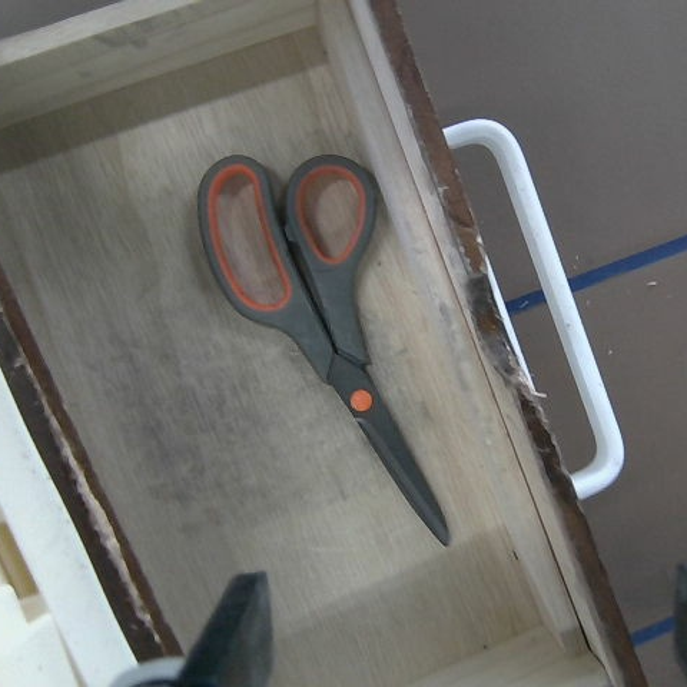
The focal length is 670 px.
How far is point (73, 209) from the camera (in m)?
0.285
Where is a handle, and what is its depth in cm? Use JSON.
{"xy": [477, 132], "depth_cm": 26.7}
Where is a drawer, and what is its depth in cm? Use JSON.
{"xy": [203, 458], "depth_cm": 29.6}
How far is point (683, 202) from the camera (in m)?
0.437
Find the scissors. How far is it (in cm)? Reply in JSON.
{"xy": [298, 289], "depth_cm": 28.9}
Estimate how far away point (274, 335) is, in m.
0.298
